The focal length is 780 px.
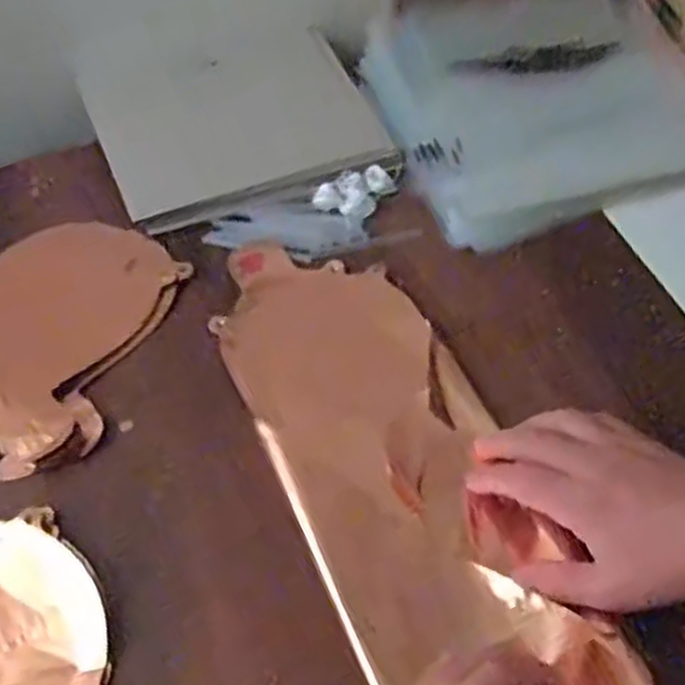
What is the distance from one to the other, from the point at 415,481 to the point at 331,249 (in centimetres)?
19.4

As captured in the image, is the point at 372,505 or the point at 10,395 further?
the point at 10,395

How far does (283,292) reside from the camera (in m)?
0.54

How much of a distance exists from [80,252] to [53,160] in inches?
4.04

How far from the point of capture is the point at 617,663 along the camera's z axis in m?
0.36

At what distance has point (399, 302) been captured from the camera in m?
0.52

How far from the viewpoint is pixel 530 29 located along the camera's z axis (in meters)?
0.65

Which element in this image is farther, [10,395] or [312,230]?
[312,230]

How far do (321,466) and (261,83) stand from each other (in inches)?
14.39

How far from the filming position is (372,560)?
0.41m

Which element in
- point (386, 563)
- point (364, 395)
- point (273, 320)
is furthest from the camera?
point (273, 320)

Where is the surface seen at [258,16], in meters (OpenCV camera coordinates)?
(-0.063, -0.249, 0.668)

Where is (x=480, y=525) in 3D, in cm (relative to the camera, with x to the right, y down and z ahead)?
(7.9, 10.4, 42.5)

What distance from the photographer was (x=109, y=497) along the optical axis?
437 millimetres

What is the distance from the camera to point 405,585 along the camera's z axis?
1.309ft

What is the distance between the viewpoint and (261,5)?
666 millimetres

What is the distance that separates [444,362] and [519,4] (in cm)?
32.6

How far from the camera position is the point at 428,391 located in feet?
1.55

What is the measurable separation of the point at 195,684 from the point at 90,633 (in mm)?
61

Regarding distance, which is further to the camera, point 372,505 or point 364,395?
point 364,395

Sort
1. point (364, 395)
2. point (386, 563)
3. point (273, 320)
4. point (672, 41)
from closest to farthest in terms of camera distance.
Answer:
point (386, 563)
point (364, 395)
point (273, 320)
point (672, 41)

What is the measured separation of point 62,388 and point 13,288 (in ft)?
0.36

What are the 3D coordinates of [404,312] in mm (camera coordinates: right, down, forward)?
(41, -17, 518)
